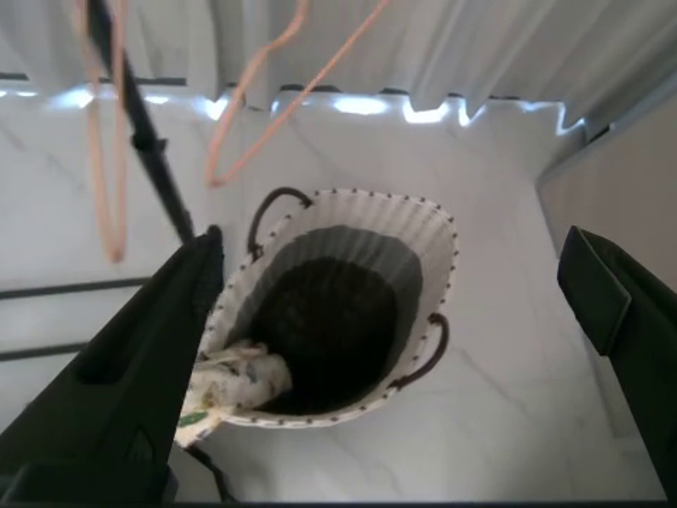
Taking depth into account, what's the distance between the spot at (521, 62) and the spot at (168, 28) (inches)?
38.8 in
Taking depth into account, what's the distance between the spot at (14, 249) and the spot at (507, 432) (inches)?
51.7 in
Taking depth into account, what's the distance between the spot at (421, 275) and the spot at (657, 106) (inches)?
27.9 in
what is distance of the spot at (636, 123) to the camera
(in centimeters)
109.6 cm
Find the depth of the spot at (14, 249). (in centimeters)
113.3 cm
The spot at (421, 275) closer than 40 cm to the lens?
no
